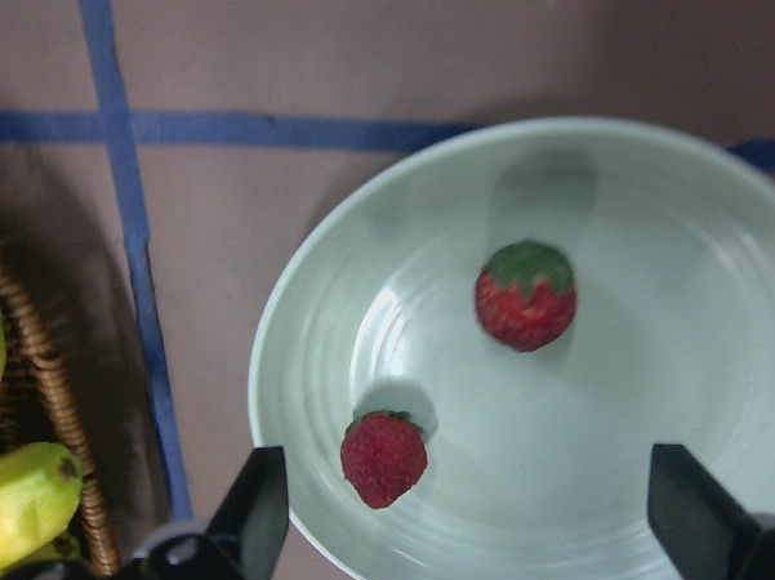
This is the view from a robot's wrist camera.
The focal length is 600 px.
Prompt: What's the approach distance from the fingertips to the plate located at (691, 347)?
A) 1.2 inches
B) 0.4 inches
C) 0.7 inches
D) 1.9 inches
Response: D

Prompt: How far sideways must you move the gripper to be aligned with the plate located at (691, 347)?
A) 3.1 inches to the left
B) 3.1 inches to the right
Response: B

Prompt: In its own camera frame, must the tool tip rise or drop to point straight at the plate located at (691, 347)?
A) up
B) down
Response: A

